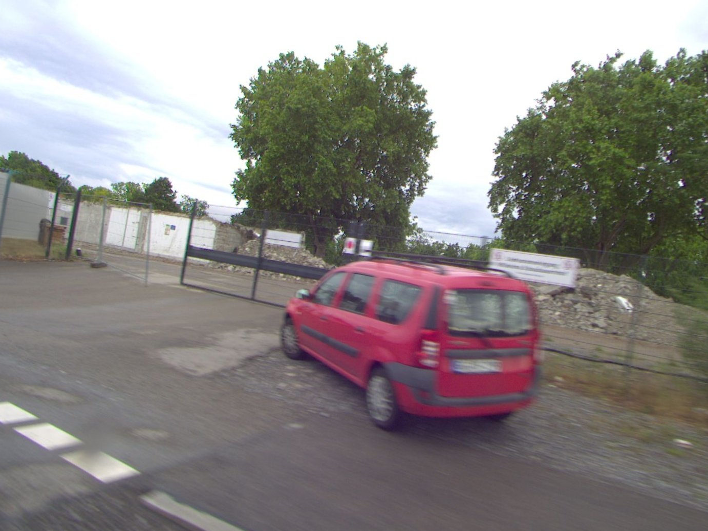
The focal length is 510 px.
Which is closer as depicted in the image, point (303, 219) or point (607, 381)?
point (607, 381)

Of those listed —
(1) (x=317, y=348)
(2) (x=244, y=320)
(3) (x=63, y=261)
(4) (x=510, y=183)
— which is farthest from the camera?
(4) (x=510, y=183)

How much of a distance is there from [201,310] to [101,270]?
558 cm

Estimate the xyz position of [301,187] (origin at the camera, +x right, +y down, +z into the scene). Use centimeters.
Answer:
(-531, -762, 5175)

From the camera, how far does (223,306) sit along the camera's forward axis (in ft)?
36.5

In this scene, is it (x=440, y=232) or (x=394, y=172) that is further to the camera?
(x=394, y=172)

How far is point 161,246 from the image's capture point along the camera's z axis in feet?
99.3

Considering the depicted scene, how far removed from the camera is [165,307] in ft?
34.7

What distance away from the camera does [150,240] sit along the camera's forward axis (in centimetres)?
3082

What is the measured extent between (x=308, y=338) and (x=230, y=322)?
329 cm

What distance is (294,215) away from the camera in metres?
57.5

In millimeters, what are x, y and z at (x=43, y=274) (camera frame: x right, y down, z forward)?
(-7865, 227, 13406)

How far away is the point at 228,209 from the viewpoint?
1281 cm

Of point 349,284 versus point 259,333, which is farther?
point 259,333

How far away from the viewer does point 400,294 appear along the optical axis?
764cm

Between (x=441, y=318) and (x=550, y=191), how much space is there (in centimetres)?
3699

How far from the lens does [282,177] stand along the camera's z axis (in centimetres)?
5076

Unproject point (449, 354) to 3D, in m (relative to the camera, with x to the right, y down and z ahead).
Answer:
(0.88, 0.78, 4.57)

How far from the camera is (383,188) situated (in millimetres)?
56664

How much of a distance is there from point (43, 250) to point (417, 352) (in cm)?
1505

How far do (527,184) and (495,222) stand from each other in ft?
15.1

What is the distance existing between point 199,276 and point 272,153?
33.8 metres

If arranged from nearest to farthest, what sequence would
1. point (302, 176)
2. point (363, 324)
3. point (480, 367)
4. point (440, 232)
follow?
point (480, 367), point (363, 324), point (440, 232), point (302, 176)
